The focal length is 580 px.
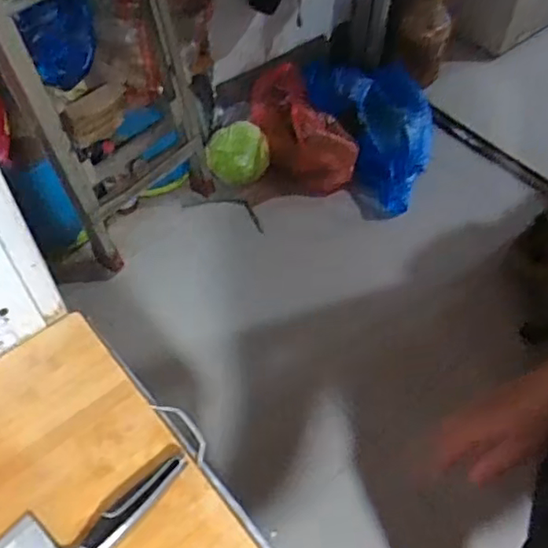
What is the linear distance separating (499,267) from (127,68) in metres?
1.082

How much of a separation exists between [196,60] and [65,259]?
0.624 metres

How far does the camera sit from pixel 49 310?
641 millimetres

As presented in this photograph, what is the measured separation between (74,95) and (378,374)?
103.5cm

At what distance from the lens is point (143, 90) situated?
143.6 cm

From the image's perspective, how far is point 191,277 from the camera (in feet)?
5.242

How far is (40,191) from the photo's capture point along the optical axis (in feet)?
4.684

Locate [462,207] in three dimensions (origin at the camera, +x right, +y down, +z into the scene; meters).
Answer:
(0.536, -0.190, 1.651)

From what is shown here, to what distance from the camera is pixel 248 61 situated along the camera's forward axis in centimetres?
173.6

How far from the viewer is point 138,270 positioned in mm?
1575

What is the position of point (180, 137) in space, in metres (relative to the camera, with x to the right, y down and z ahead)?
(-0.238, -0.348, 1.479)

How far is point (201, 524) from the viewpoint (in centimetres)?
53.9

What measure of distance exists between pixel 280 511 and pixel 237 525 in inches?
29.36

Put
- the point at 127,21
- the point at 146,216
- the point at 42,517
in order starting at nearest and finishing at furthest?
1. the point at 42,517
2. the point at 127,21
3. the point at 146,216

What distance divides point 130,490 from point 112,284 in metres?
1.058

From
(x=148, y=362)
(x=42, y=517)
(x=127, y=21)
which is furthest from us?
(x=148, y=362)

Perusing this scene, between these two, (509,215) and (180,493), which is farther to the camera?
(509,215)

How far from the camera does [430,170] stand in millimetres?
1694

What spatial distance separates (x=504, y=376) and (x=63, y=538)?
1210 mm

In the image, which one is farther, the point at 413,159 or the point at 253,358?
the point at 413,159

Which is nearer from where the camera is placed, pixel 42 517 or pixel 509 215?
pixel 42 517

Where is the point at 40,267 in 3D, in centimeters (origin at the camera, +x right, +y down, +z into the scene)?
(-24.0, -0.7, 59.9)

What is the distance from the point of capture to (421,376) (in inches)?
57.96
